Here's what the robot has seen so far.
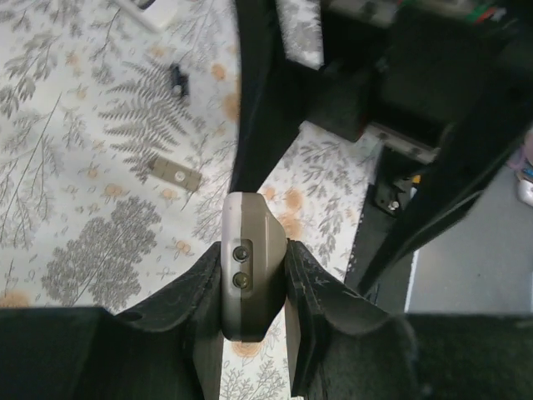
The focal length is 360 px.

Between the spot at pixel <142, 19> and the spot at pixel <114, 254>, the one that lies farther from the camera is the spot at pixel <142, 19>.
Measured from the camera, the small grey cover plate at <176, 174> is 418 millimeters away.
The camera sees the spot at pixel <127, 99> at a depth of 409 millimeters.
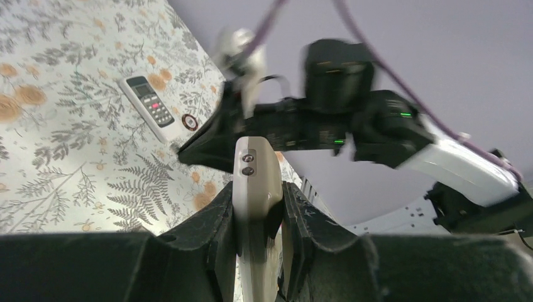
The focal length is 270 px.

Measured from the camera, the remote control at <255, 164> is 118 millimeters away.
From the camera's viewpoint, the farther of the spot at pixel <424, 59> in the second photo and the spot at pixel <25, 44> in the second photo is the spot at pixel <424, 59> in the second photo.
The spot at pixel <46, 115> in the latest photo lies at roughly 357 millimeters from the camera.
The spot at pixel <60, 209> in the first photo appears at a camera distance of 353 millimeters.
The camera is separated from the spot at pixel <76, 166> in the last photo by 361 millimeters.
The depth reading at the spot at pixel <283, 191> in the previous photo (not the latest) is 486 millimeters.
